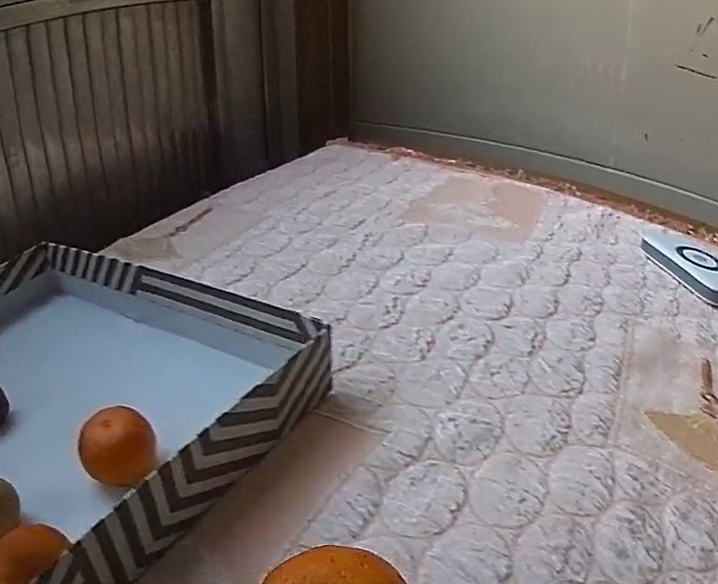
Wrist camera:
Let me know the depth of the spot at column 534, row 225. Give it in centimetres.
48
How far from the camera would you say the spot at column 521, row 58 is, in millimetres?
730
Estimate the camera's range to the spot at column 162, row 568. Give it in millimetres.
184
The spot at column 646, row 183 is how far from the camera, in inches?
28
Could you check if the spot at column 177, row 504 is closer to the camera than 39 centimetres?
yep
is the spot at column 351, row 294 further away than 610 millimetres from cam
nope
